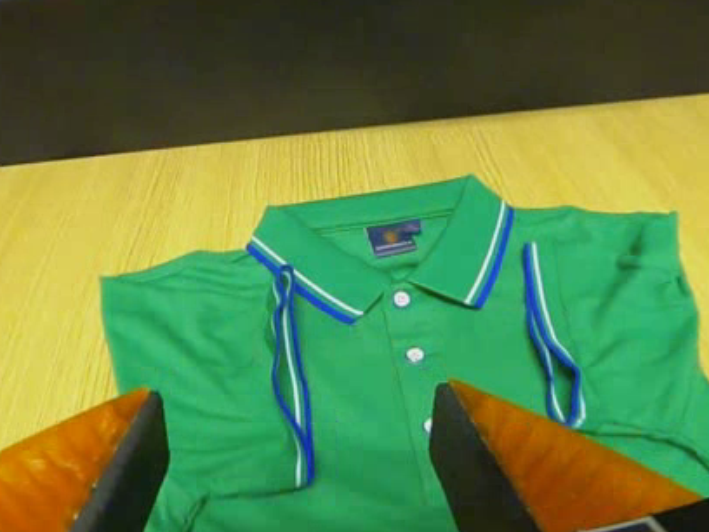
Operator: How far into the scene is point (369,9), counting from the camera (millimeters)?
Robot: 336mm, roughly.
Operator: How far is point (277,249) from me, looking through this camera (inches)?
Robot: About 13.9in from the camera.
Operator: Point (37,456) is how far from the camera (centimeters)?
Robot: Estimated at 9.5cm.
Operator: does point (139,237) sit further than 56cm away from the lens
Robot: No.
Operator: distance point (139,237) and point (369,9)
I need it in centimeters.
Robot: About 24.8cm, straight-line.
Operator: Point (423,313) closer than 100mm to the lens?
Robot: No.
